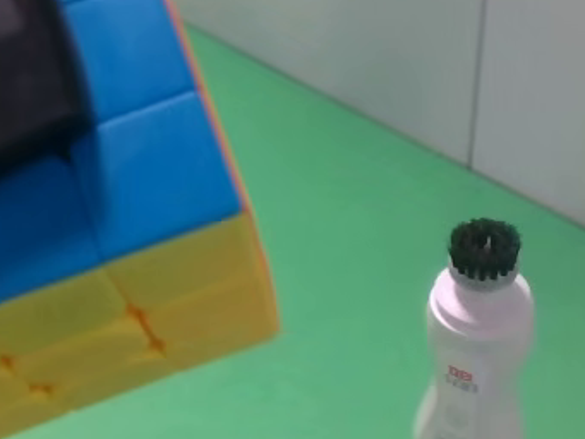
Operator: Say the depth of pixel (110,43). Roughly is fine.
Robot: Around 18 centimetres
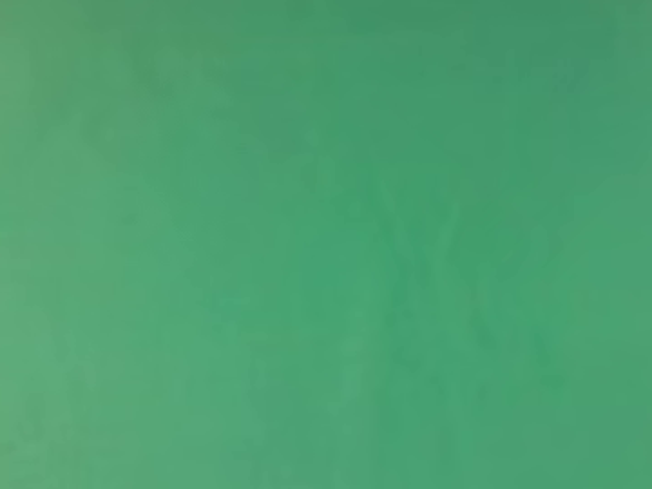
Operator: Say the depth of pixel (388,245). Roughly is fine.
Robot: Around 43 centimetres
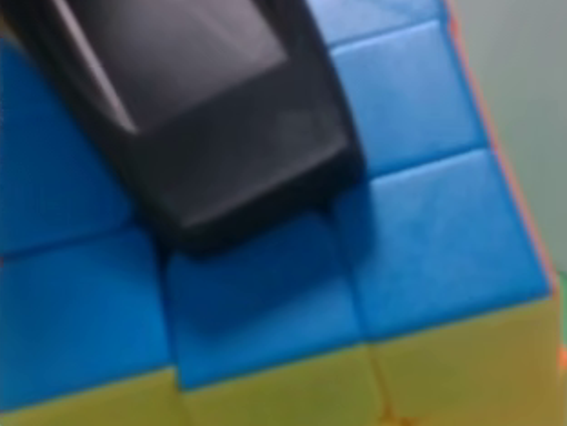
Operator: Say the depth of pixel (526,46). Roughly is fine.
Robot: Around 64 centimetres
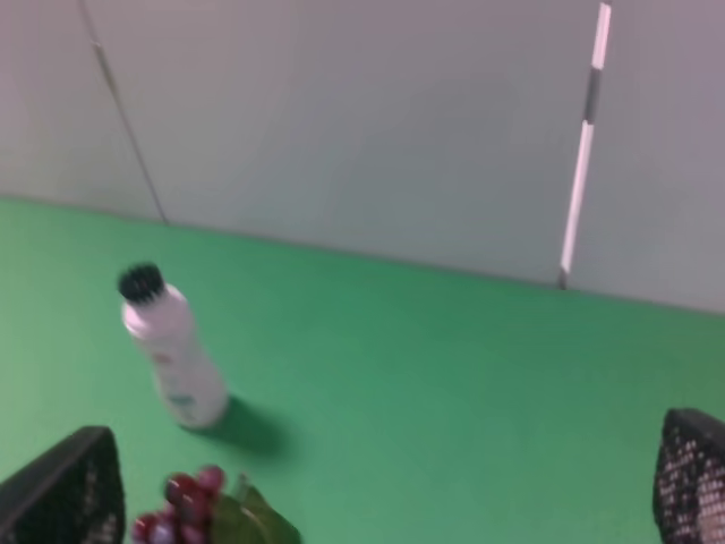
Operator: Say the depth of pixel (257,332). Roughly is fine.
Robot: Around 57 centimetres
